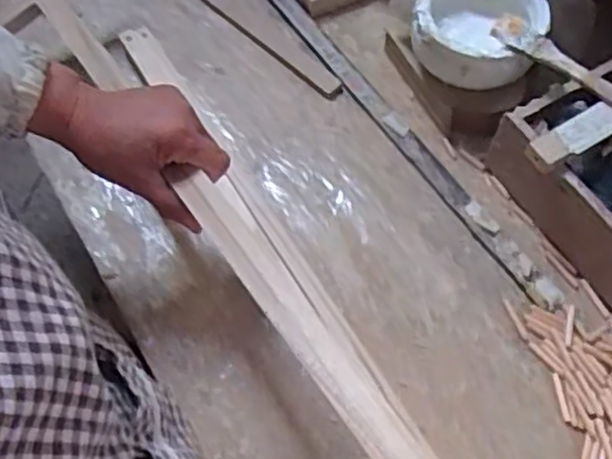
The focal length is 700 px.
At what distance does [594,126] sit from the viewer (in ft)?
1.97

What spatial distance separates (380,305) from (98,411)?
1.176 feet

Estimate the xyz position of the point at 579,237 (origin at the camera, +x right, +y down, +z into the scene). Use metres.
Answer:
(0.246, 0.007, 0.633)

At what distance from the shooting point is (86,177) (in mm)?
701

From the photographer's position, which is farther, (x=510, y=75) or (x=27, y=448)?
(x=510, y=75)

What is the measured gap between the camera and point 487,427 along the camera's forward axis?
59.6 cm

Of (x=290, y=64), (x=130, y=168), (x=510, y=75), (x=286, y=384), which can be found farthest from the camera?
(x=290, y=64)

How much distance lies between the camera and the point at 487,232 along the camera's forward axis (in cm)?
66.8

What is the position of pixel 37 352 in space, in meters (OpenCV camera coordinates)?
(-0.110, 0.050, 0.290)

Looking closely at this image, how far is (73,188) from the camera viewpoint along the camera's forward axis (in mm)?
694

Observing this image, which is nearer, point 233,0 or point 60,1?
point 60,1

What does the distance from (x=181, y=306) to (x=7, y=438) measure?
37.5 centimetres

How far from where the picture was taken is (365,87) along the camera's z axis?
0.76 m

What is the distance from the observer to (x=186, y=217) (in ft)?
1.73

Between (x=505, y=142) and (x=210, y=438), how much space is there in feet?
1.21

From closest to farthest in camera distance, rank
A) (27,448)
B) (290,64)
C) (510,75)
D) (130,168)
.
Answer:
(27,448) → (130,168) → (510,75) → (290,64)

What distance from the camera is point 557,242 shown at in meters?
0.66

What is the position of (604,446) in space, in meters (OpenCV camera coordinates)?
(0.245, 0.177, 0.581)

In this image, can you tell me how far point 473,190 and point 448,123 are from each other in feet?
0.24

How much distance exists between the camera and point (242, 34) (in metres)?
0.78

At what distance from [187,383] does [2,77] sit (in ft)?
0.96

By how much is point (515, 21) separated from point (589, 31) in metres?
0.11

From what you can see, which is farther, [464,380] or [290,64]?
[290,64]
